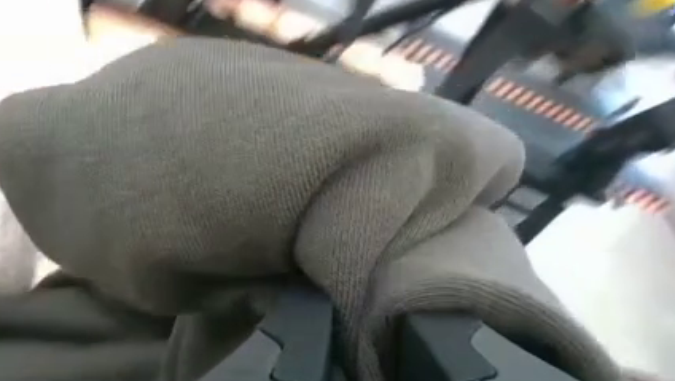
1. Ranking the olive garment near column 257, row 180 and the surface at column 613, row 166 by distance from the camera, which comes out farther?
surface at column 613, row 166
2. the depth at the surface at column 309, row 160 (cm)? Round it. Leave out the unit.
9
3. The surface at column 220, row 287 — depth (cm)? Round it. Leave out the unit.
11
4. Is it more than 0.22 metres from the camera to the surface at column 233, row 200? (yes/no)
No.
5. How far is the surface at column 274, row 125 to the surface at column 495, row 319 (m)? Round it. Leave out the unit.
0.05
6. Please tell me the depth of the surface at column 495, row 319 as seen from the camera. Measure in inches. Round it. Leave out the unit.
3
